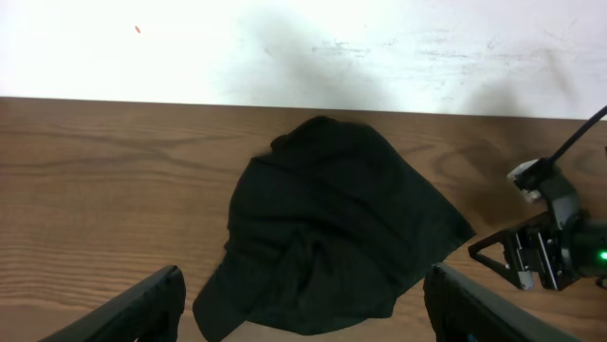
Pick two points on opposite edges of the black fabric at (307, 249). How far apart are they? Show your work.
True size ≈ 27.5 cm
Edges: (239, 179), (372, 316)
Size in the image = √((372 - 239)² + (316 - 179)²) = 191 px
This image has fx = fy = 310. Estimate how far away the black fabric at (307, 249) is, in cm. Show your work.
Distance = focal length × true size / size in the image = 310 × 27.5 / 191 = 44.6 cm
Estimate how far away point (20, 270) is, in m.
0.453
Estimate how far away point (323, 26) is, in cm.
40.4
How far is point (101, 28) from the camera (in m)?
0.423
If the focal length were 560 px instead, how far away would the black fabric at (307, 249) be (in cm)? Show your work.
Distance = focal length × true size / size in the image = 560 × 27.5 / 191 = 80.6 cm
